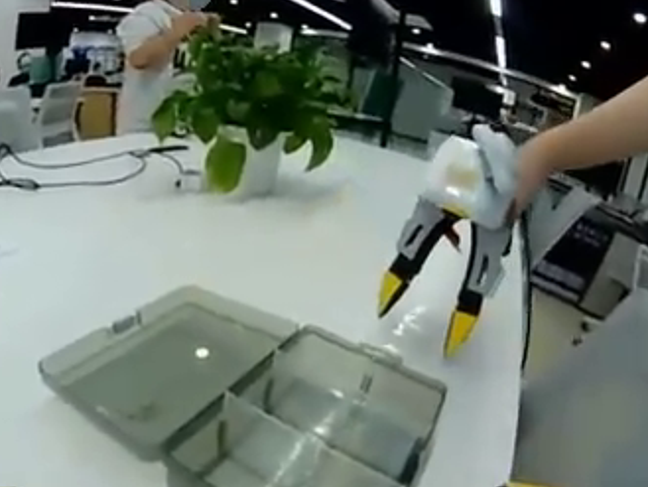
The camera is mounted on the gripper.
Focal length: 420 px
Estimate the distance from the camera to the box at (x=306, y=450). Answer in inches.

Roughly 9.6 inches.

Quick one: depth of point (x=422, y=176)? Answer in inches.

Roughly 55.3 inches.

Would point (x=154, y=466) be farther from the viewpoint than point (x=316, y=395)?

No.

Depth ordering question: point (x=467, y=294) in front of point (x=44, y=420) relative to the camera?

No.

